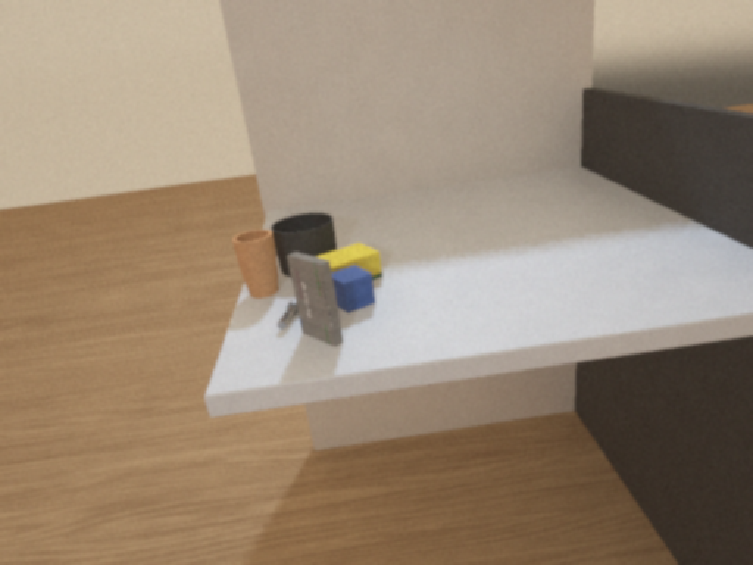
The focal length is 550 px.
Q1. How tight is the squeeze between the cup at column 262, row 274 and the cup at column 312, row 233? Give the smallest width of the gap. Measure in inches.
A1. 1

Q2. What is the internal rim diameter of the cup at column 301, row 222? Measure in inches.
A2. 4

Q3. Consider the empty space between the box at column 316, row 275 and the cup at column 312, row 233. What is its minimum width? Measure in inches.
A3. 7

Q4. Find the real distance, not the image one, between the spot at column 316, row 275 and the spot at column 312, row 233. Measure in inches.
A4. 9

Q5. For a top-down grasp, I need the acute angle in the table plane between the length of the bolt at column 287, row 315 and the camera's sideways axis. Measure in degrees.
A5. 79

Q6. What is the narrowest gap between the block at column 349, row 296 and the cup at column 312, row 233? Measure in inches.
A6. 4

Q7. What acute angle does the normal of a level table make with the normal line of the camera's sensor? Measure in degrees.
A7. 66

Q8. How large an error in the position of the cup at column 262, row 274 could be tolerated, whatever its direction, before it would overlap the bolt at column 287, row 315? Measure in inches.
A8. 3

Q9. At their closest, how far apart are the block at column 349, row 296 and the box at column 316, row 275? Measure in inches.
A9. 2

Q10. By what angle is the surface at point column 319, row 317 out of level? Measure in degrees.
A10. 90

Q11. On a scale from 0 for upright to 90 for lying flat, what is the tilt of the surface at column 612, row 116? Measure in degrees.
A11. 0

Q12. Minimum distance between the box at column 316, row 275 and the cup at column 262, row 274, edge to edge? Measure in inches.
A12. 5

